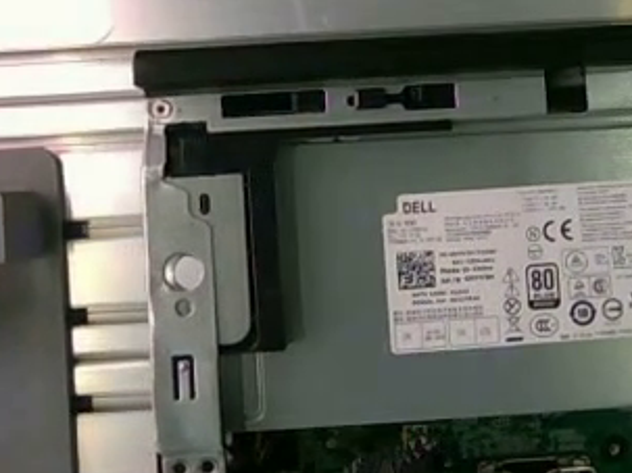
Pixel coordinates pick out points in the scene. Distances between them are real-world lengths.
Query: Please give distance of the spot at pixel <207, 259> from the spot at pixel <159, 407>. No need to be exact.
Result: The distance from the spot at pixel <207, 259> to the spot at pixel <159, 407> is 4 cm.
Query: Which is the far one, the spot at pixel <67, 136> or the spot at pixel <432, 255>?
Result: Between the spot at pixel <67, 136> and the spot at pixel <432, 255>, the object deeper in the scene is the spot at pixel <67, 136>.
Query: How far into the scene is the spot at pixel <512, 369>, counting from the camera? No need to be exact.
Result: Along the camera's viewing axis, the spot at pixel <512, 369> is 22 cm out.
Query: Is the spot at pixel <207, 259> more distant from the camera than 40 cm? (Y/N)
Result: N
Query: Find the distance between the spot at pixel <436, 205> and the camera. No need to be exact.
Result: The camera is separated from the spot at pixel <436, 205> by 22 cm.
Query: What depth does the camera see the spot at pixel <159, 407> at? No need to be exact.
Result: Looking through the camera, the spot at pixel <159, 407> is about 21 cm away.
Query: i need the depth for the spot at pixel <470, 317>
No need to be exact.
Result: The spot at pixel <470, 317> appears at a camera distance of 22 cm.
